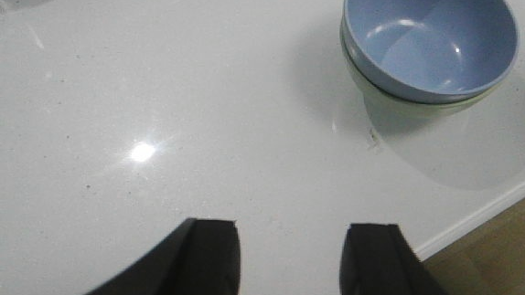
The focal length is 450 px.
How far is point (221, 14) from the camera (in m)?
0.44
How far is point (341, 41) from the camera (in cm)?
35.1
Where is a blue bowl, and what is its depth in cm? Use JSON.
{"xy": [430, 33], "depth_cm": 39.4}
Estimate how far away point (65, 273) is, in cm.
33.6
